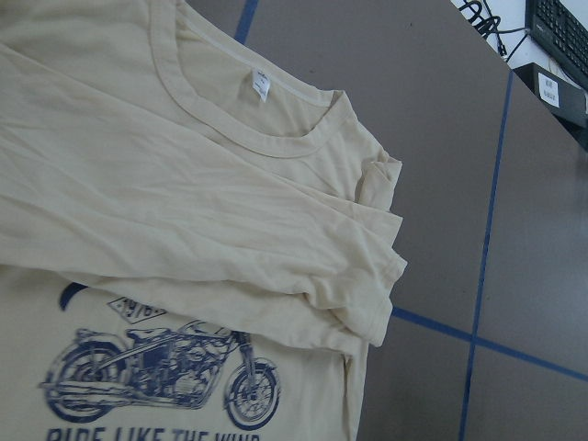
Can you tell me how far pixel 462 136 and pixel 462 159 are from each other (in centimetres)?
3.0

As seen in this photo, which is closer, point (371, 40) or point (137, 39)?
point (137, 39)

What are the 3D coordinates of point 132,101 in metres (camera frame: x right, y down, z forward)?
(-0.112, -0.084, 0.296)

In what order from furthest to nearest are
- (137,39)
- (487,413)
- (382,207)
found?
1. (487,413)
2. (382,207)
3. (137,39)

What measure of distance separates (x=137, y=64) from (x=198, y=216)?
0.375 ft

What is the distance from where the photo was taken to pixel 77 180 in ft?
0.869

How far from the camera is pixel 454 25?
21.68 inches

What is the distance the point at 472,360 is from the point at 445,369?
59 mm

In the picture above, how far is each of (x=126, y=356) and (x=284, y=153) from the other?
20.1 centimetres

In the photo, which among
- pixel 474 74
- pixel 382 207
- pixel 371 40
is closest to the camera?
pixel 382 207

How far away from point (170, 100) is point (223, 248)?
0.115 meters

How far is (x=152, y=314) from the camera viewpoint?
29.5 cm

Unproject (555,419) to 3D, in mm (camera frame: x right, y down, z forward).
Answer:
(400, 301, 650)

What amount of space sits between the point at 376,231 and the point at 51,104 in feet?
0.938

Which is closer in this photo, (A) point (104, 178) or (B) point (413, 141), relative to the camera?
(A) point (104, 178)

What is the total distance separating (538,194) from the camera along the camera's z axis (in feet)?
2.184

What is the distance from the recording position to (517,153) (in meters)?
0.631

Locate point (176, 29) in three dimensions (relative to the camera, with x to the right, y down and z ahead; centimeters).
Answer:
(-8.8, -14.5, 32.0)

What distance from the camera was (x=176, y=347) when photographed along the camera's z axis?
0.304 metres

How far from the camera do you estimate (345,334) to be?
37.2 cm

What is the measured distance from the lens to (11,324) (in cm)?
24.5

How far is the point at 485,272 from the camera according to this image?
558 mm

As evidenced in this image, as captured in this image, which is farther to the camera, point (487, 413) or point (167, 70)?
point (487, 413)
